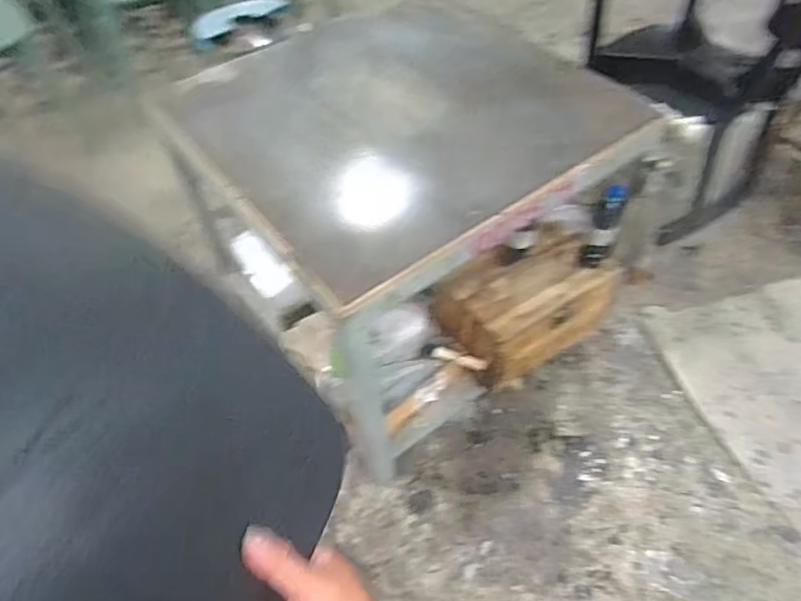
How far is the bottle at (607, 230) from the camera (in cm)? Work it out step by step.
Edges: (618, 182), (591, 267)
Real size: about 20.6 cm
Size in the image = sqrt((618 - 591)^2 + (267 - 182)^2) = 89 px
Focal length: about 570 px
Distance from the camera = focal length * real size / size in the image = 570 * 20.6 / 89 = 131.9 cm
